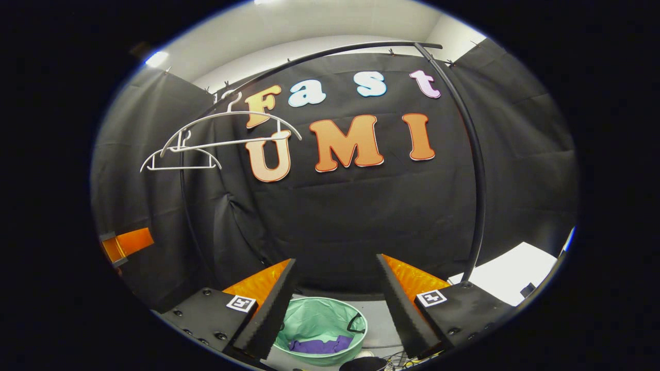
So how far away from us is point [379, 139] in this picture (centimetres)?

About 83.0 centimetres

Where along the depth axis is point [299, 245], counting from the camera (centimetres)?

About 101.6 centimetres

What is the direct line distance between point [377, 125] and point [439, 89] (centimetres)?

About 58.4 centimetres

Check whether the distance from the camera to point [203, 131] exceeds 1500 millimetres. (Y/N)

N

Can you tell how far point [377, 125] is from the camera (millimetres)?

About 822 millimetres

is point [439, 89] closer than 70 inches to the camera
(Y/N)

Y

